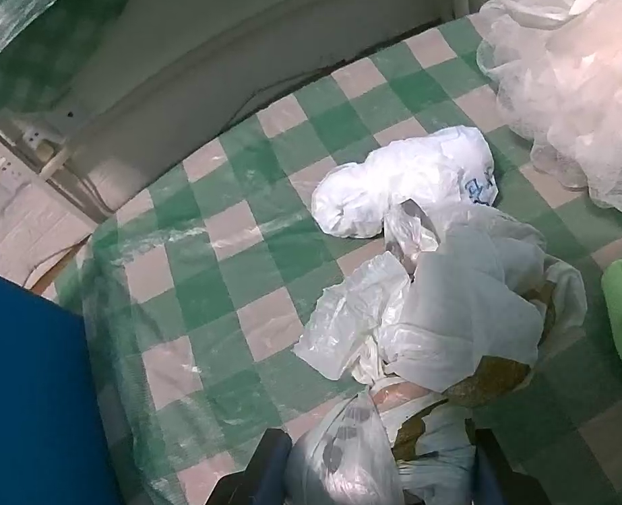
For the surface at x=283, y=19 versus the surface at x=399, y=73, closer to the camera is the surface at x=399, y=73.
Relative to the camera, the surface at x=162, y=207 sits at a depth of 0.266 meters.
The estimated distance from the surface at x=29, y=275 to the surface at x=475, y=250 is 1.082 meters.
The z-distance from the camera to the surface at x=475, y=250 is 0.098 meters.
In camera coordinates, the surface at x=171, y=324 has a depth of 0.219 meters.
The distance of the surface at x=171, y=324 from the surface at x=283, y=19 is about 0.700 meters.
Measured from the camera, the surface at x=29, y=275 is 0.871 meters away.
